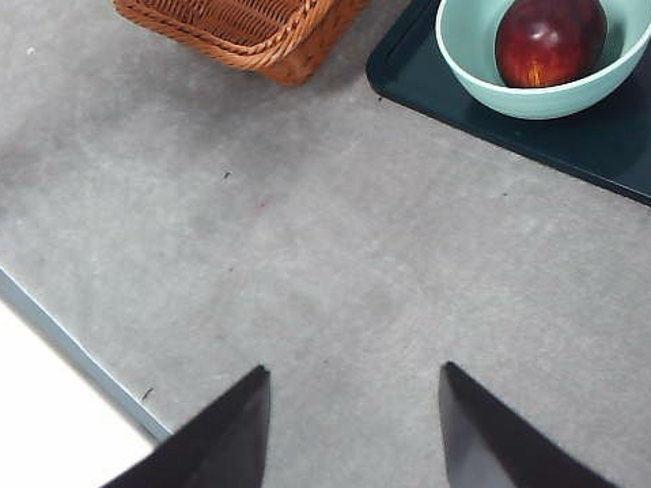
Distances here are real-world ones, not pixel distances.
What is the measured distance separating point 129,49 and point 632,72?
0.410 meters

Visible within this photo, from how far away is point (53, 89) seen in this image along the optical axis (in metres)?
0.564

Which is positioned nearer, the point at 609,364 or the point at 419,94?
the point at 609,364

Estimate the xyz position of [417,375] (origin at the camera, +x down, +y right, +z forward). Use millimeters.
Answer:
(71, 50, 329)

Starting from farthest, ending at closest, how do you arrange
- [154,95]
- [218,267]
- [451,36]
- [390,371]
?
[154,95], [218,267], [451,36], [390,371]

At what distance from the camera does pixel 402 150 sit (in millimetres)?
397

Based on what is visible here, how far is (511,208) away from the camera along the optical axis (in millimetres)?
352

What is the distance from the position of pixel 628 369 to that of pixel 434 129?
0.187 metres

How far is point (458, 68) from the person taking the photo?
330mm

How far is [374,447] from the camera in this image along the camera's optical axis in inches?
12.64

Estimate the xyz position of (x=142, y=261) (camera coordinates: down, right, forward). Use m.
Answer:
(0.012, -0.128, 0.436)

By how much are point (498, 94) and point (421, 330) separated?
13.4cm

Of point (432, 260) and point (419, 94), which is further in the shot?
point (419, 94)

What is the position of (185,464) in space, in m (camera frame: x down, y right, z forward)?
(0.030, -0.019, 0.085)

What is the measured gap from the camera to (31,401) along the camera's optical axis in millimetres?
414

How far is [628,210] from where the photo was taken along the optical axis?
327 mm

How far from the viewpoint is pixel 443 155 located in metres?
0.385

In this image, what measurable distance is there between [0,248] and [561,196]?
1.371ft

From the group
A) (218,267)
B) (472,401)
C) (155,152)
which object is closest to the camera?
(472,401)

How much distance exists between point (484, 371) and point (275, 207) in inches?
6.97

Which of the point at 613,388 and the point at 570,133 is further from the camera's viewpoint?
the point at 570,133

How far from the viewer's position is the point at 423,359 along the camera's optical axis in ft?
1.087

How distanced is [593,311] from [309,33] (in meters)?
0.251
